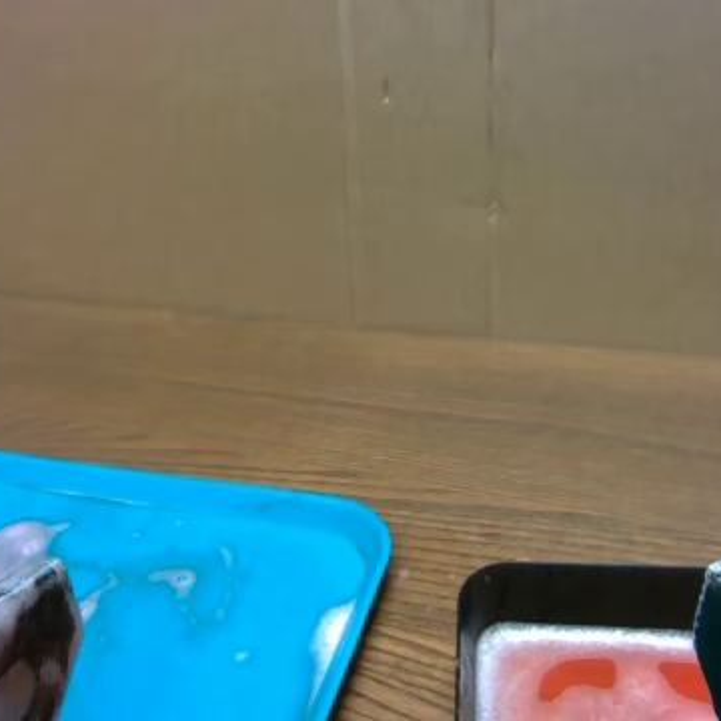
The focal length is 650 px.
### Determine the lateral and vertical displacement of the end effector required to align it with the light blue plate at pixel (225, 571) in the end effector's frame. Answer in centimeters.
left 9.1 / down 19.2

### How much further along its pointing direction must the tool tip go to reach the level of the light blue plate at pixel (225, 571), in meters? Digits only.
0.211

